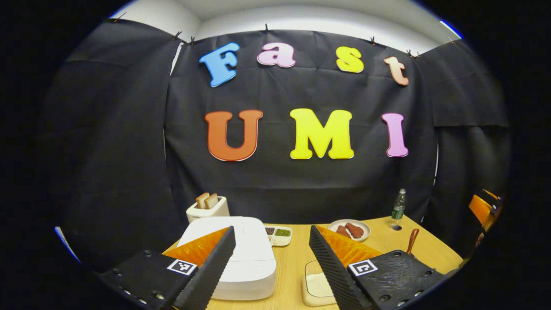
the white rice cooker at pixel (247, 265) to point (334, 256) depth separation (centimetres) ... 16
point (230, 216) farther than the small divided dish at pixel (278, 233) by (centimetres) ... 20
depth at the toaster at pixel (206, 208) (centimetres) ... 57
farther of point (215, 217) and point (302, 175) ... point (302, 175)
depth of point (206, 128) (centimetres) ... 83
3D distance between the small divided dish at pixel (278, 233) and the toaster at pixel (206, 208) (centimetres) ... 32
